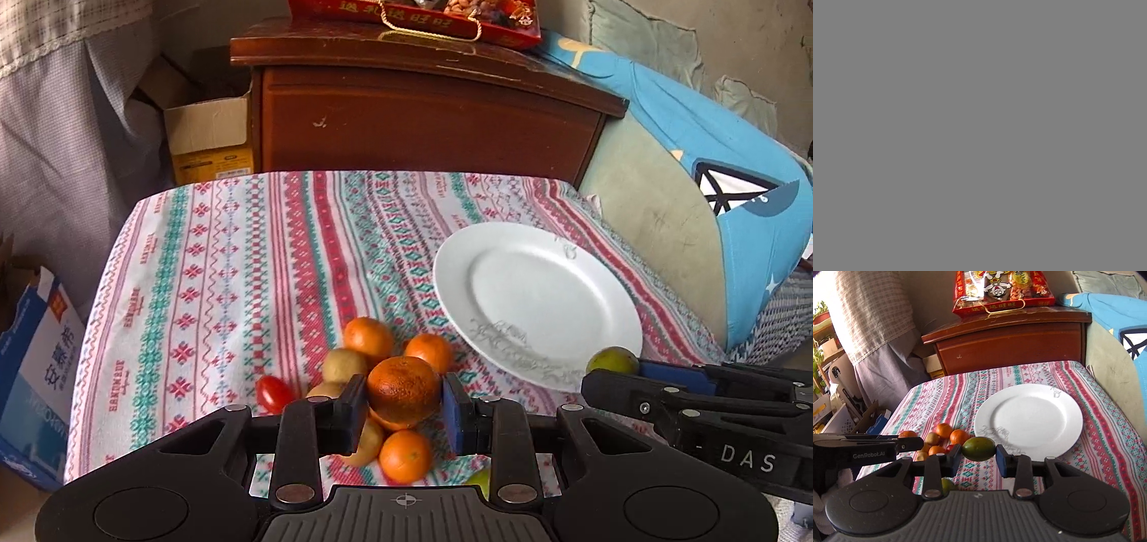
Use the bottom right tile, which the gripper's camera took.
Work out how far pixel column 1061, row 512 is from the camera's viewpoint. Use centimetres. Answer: ~4.1 centimetres
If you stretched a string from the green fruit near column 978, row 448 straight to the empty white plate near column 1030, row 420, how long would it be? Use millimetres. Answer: ~172 millimetres
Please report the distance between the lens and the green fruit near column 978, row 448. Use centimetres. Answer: ~13.7 centimetres
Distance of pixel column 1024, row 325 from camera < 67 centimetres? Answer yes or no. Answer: yes
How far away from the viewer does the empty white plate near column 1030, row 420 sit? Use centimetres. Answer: ~27.8 centimetres
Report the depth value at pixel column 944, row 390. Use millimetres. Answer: ~450 millimetres
